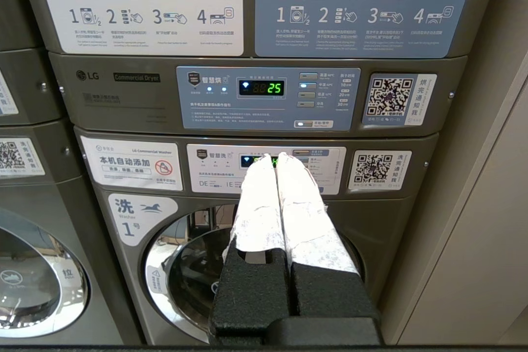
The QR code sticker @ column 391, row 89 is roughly 0.064 m across.
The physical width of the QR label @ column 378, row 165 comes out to 0.103 m.
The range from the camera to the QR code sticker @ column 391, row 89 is 0.508 m.
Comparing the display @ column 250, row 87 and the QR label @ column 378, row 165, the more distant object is the QR label.
